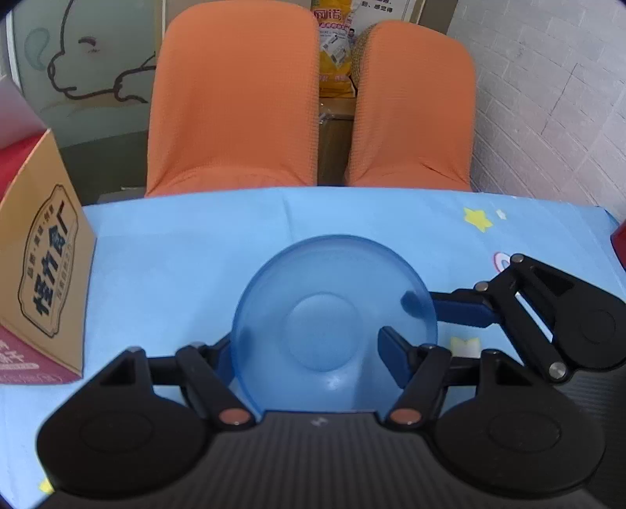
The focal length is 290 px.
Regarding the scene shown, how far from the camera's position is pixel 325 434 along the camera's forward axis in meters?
0.056

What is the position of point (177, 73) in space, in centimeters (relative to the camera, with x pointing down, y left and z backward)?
(-38.7, 29.8, -45.6)

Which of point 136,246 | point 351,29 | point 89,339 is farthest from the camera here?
point 351,29

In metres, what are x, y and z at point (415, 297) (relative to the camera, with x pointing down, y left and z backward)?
(0.018, -0.047, -0.141)

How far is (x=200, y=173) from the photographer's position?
2.000 feet

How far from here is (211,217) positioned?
0.740 ft

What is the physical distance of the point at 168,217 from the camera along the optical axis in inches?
8.56

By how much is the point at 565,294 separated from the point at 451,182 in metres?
0.762

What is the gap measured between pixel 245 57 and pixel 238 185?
0.921 ft

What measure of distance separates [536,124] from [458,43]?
318mm

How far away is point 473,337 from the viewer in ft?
0.651

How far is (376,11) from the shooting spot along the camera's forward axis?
0.778m

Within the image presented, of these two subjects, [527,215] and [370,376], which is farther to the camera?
[527,215]

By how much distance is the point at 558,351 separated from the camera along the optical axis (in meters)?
0.083

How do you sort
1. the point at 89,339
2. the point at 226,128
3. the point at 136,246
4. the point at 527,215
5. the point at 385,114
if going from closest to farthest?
the point at 89,339 → the point at 136,246 → the point at 527,215 → the point at 226,128 → the point at 385,114

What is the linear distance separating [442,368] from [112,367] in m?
0.108

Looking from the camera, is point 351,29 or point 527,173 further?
point 351,29

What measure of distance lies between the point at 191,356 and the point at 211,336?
8.8 centimetres

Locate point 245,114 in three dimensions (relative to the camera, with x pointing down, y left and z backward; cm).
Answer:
(-30.7, 16.1, -54.5)

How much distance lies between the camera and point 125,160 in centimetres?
107.3

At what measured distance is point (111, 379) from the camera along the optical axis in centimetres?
6.9

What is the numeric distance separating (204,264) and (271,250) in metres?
0.051

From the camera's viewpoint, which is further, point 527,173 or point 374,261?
point 527,173
